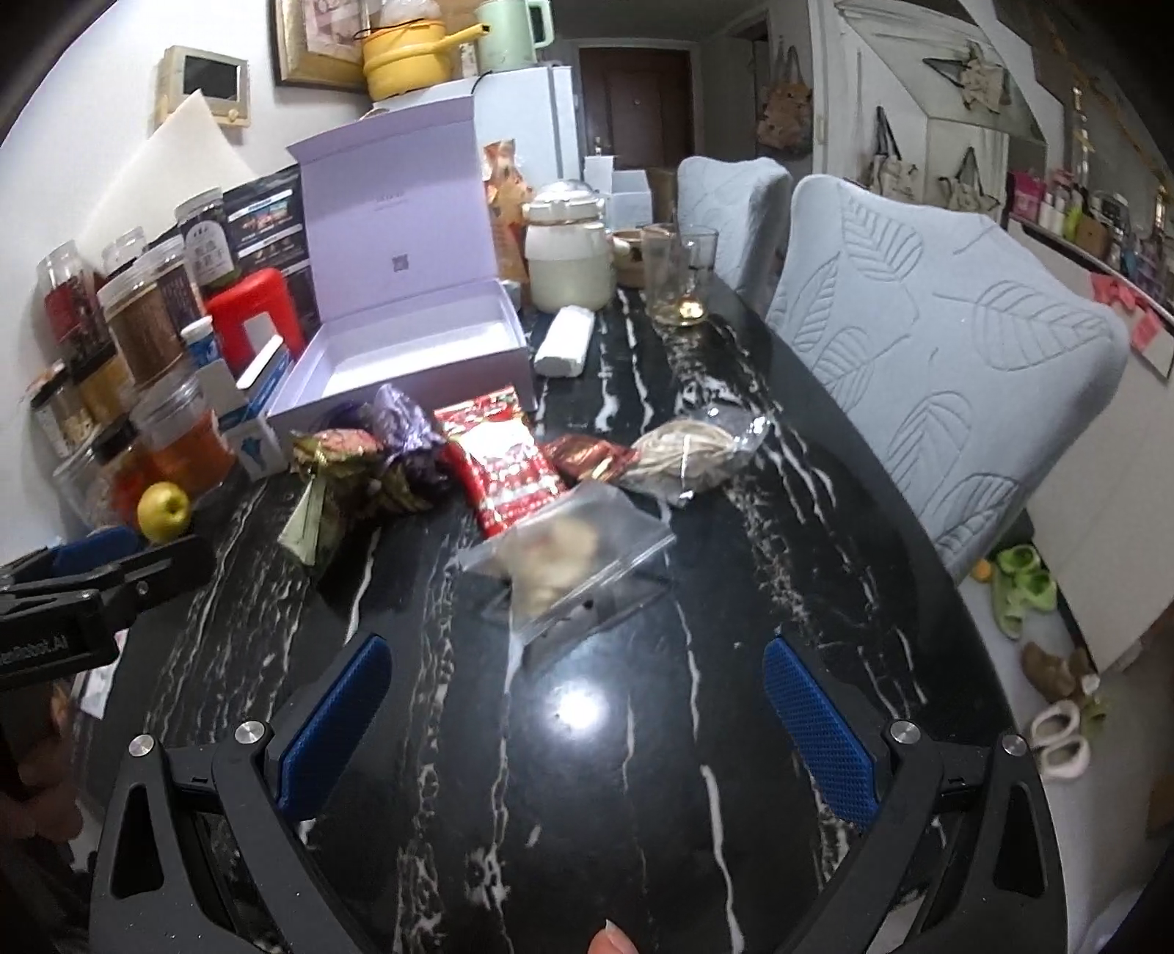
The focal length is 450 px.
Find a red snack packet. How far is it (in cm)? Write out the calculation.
Location: (507, 461)
Endpoints: (458, 477), (535, 439)
Apparent size = √((535 - 458)² + (477 - 439)²) = 86 px
True size ≈ 5.4 cm
Depth = focal length × true size / apparent size = 450 × 5.4 / 86 = 28.3 cm
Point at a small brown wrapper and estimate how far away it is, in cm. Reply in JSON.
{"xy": [587, 456], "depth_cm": 28.8}
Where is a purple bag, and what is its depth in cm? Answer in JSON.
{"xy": [400, 422], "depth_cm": 27.3}
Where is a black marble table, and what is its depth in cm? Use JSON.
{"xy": [660, 770], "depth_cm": 16.4}
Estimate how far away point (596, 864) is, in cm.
13.6
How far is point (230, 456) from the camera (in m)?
0.324
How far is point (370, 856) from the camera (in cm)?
13.5
